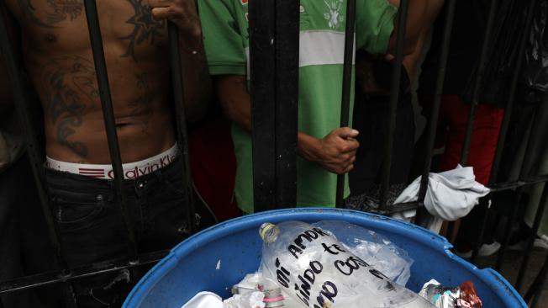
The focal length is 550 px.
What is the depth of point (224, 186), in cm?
175.5
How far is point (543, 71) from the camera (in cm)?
141.4
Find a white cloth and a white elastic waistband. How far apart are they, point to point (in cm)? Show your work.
White cloth: at (445, 195), depth: about 121.2 cm
White elastic waistband: at (108, 168), depth: about 127.2 cm
Gap across the image: about 76.9 cm
Depth gap = 127.2 - 121.2 = 6.0 cm
Distance = sqrt(gap across the image^2 + depth gap^2) = sqrt(76.9^2 + 6.0^2) = 77.1 cm
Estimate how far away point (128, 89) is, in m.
1.300
